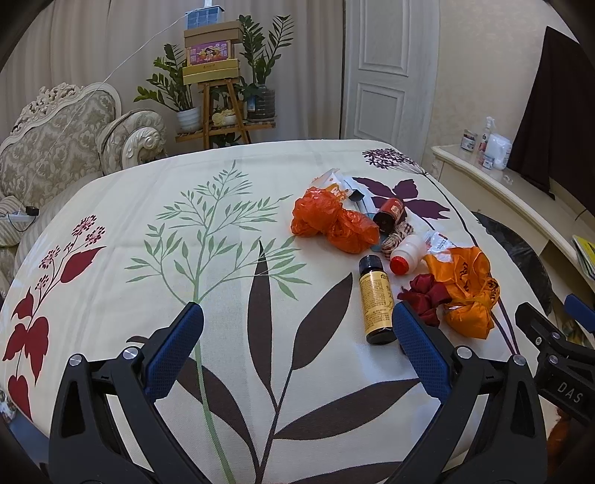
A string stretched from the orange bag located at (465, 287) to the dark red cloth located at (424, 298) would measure 0.048 meters.
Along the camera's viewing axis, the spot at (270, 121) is 1.159 meters out.
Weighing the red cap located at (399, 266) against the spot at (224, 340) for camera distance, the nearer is the spot at (224, 340).
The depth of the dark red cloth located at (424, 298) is 0.137 meters.
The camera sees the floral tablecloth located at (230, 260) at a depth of 0.201 meters.
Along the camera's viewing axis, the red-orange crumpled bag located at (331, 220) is 0.196 meters out.
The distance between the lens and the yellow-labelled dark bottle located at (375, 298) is 0.148 meters.
